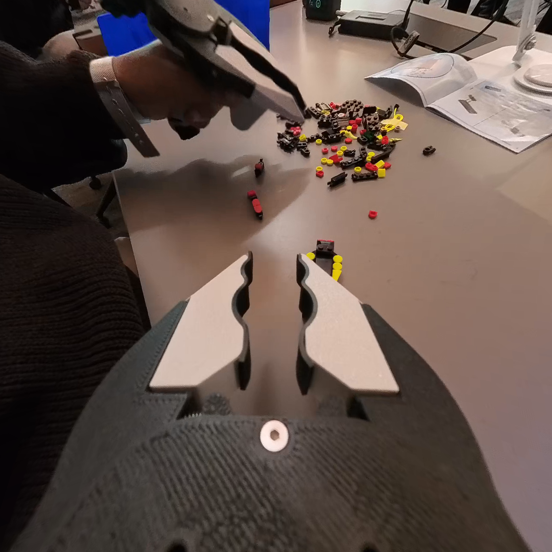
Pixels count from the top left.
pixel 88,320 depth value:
160mm
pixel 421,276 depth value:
203mm
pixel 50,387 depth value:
135mm
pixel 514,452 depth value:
140mm
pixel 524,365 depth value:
162mm
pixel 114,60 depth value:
232mm
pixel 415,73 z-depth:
342mm
